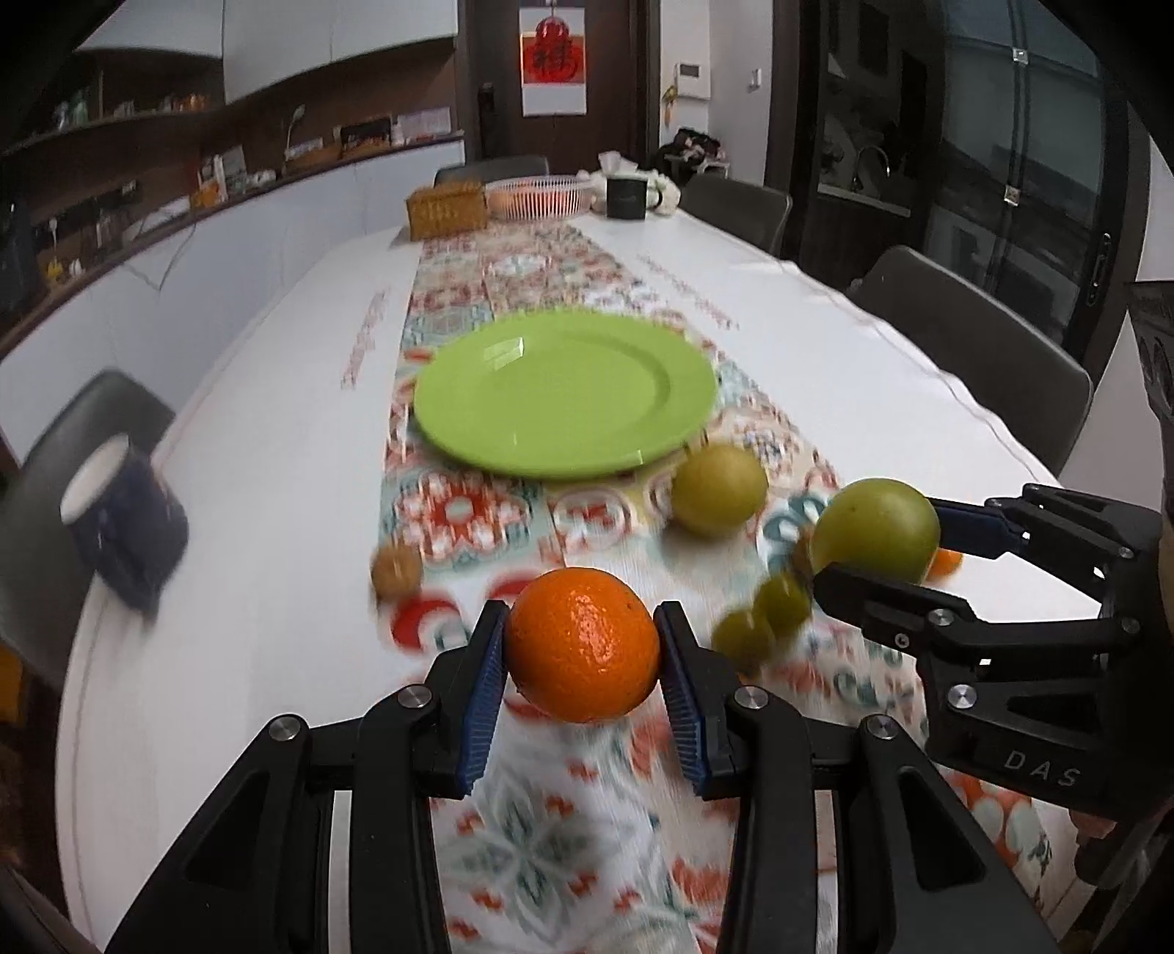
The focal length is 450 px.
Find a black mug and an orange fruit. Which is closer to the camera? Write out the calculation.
Black mug: at (625, 190), depth ≈ 76.9 cm
Orange fruit: at (580, 637), depth ≈ 9.6 cm
Depths: 9.6 < 76.9
Closer: orange fruit
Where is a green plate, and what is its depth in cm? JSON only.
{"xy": [577, 392], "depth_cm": 32.7}
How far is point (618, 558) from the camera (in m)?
0.229
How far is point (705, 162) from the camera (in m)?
1.624
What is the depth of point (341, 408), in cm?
33.7
